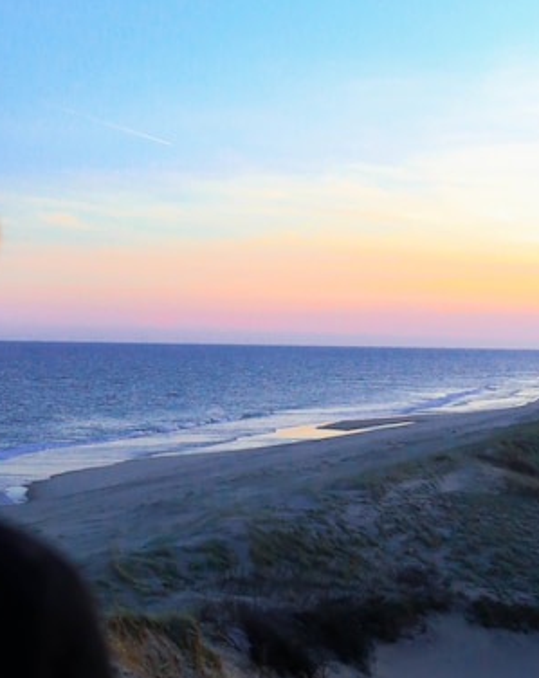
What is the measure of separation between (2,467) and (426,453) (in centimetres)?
1799

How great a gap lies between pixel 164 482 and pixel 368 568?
40.3ft

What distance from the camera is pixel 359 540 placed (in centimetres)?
1434

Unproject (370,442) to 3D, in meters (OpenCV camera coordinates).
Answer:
(2.77, 2.85, 29.55)

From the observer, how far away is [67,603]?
1100 millimetres

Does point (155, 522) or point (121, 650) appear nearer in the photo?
point (121, 650)

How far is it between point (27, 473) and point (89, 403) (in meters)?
38.8

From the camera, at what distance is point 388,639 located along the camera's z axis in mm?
11888

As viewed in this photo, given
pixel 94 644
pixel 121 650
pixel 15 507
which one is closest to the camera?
pixel 94 644

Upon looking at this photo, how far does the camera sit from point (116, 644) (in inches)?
326

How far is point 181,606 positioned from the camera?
10.8 meters

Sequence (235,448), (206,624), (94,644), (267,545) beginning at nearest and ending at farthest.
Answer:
(94,644) → (206,624) → (267,545) → (235,448)

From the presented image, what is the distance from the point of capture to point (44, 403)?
69906 mm

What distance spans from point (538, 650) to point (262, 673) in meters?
4.26

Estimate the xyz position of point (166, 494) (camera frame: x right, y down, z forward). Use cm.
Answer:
(-203, 308, 2119)

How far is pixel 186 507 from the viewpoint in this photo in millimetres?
17986

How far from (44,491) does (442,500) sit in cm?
1358

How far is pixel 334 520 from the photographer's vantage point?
587 inches

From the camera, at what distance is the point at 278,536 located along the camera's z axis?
13.7 metres

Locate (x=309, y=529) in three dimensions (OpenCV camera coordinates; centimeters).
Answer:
(53, 253, 1432)

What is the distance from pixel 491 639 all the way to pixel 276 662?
3569 millimetres

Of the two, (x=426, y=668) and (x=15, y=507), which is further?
(x=15, y=507)

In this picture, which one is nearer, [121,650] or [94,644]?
[94,644]
